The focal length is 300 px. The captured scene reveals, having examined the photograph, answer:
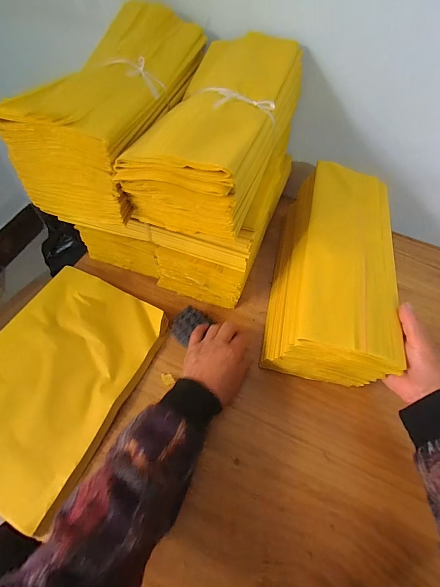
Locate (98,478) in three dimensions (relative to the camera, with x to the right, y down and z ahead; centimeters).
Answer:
(-11.5, 17.3, 29.6)

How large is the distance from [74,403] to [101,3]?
2.107 ft

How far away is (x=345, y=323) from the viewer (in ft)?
1.15

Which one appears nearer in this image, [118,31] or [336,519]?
[336,519]

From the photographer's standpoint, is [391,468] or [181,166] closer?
[181,166]

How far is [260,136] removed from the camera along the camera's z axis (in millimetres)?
339

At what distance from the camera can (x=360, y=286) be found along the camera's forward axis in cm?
37.6

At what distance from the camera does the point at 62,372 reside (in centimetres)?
42.7

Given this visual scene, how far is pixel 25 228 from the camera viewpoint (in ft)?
3.60

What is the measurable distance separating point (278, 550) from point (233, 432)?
0.412 feet

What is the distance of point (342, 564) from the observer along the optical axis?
1.133 ft

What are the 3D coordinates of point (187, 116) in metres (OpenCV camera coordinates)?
(-0.036, -0.198, 0.321)

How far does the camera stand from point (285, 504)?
373 mm

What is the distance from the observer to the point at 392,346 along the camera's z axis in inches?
13.95

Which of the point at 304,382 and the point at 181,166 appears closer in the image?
the point at 181,166

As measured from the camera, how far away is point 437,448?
1.018ft

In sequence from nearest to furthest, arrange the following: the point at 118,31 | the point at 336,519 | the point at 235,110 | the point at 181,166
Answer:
the point at 181,166, the point at 235,110, the point at 336,519, the point at 118,31

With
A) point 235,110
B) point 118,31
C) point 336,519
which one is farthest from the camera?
point 118,31

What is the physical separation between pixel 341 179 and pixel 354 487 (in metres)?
0.43

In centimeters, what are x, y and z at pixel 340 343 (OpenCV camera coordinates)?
(13.7, 5.5, 34.1)

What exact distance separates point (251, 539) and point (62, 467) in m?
0.23

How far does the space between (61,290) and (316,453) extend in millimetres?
448

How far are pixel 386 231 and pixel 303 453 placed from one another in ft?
1.10
